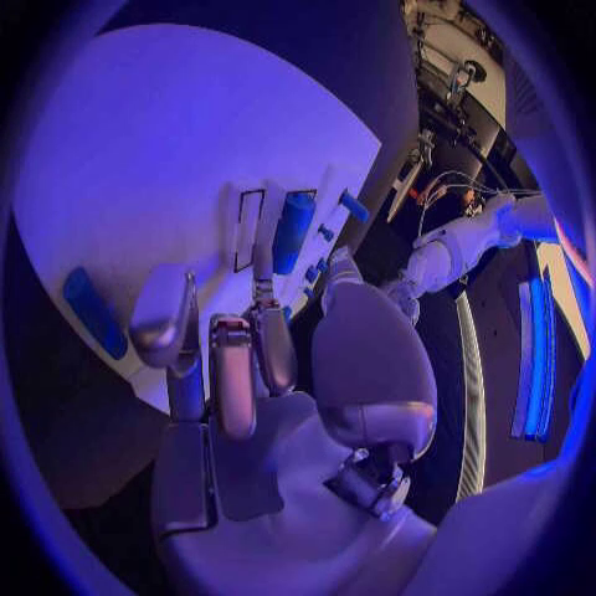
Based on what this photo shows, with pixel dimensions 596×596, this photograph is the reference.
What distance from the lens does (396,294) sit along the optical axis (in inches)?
13.82

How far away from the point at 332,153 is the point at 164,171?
0.501ft

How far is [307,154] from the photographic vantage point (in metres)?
0.12

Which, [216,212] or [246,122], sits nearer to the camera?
[246,122]

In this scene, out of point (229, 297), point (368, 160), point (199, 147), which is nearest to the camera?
point (199, 147)

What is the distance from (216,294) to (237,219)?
69mm

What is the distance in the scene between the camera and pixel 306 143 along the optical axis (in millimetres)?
114

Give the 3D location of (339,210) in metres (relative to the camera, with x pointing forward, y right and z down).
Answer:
(0.248, 0.072, -0.111)

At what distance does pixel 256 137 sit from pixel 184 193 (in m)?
0.05

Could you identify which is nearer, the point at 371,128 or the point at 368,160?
the point at 371,128

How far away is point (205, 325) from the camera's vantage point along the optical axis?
0.511 ft

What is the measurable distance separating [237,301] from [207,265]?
0.222 ft

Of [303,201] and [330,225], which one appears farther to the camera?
[330,225]

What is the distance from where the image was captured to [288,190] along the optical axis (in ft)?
0.36

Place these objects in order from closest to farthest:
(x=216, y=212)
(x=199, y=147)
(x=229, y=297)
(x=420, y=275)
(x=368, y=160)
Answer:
(x=199, y=147) → (x=216, y=212) → (x=229, y=297) → (x=368, y=160) → (x=420, y=275)

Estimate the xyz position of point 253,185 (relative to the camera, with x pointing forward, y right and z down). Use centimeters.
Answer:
(9.4, -2.5, -5.6)

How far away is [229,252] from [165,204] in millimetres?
61

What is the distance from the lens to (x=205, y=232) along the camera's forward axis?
0.10 metres

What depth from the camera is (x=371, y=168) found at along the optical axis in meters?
0.27

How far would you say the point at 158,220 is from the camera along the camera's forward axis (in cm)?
6.7

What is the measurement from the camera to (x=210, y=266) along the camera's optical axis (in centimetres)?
11.9

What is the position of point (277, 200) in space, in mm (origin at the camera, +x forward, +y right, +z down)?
(111, -12, -55)

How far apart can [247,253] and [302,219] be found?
4.7 cm
